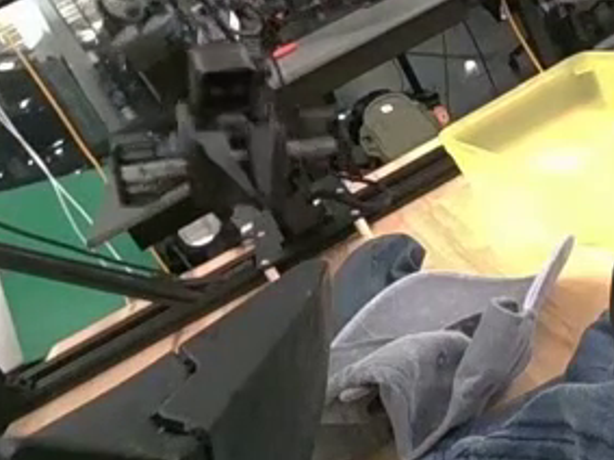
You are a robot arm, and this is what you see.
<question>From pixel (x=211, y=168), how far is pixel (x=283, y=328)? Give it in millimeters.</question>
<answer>472mm.</answer>
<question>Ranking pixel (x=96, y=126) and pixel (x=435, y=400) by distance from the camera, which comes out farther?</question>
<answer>Pixel (x=96, y=126).</answer>
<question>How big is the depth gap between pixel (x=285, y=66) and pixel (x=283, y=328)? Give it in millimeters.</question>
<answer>1212mm.</answer>
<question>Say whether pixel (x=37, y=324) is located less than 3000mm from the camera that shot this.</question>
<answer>No.</answer>
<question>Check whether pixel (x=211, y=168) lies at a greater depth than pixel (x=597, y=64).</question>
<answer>No.</answer>
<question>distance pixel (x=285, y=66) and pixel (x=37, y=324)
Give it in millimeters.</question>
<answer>2849mm.</answer>
